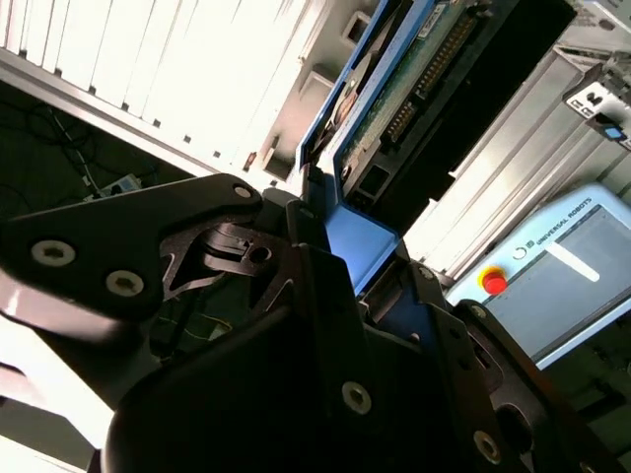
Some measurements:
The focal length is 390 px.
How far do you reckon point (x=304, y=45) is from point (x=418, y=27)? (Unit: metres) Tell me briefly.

Straight line: 0.324 m.

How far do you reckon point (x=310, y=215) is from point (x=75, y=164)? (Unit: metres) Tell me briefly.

Straight line: 1.542 m.

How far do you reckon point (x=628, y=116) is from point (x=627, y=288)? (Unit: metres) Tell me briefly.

Straight line: 0.335 m.

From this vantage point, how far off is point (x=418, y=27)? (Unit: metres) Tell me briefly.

I'd say 0.137 m.

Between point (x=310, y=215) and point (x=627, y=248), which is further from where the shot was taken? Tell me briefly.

Point (x=627, y=248) is the more distant one.

